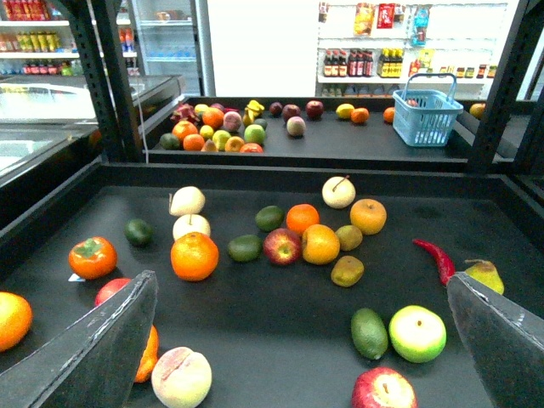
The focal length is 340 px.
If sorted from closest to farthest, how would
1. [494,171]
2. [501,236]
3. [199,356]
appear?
[199,356] → [501,236] → [494,171]

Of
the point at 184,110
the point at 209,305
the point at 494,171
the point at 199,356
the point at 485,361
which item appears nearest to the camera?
the point at 485,361

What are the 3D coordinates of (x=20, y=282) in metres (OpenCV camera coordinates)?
(-0.533, 0.158, 0.710)

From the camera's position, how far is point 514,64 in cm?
92.0

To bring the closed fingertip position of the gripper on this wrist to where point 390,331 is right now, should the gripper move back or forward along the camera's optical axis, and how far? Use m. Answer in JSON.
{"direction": "forward", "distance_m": 0.464}

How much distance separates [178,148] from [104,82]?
0.43 m

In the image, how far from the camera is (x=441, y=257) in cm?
74.7

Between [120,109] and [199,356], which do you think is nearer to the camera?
[199,356]

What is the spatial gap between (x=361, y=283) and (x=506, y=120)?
28.62 inches

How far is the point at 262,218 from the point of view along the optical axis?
0.87 meters

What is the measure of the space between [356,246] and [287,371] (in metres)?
0.36

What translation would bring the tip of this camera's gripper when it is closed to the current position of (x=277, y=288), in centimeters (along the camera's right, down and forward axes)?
(0.3, 14.2, 59.1)

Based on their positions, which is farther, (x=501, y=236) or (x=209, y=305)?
(x=501, y=236)

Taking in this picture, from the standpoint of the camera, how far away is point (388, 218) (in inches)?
36.07

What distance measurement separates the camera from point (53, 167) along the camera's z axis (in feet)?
3.25

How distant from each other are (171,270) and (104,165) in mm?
519

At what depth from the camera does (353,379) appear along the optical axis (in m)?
0.52

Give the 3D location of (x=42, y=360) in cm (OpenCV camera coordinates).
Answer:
(-4.4, 3.0, 6.5)

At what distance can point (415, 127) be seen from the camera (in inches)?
58.71

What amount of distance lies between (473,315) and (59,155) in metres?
1.18

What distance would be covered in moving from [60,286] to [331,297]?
55.7 centimetres

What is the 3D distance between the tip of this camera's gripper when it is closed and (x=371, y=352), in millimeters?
509

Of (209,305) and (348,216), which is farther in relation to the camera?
(348,216)

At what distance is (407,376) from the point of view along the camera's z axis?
1.733 ft

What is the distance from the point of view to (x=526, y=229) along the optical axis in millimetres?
865

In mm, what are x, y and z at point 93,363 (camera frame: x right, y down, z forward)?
(-37, 32, 70)

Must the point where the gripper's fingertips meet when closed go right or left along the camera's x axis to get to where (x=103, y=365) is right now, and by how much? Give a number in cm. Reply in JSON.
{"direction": "left", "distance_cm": 4.5}
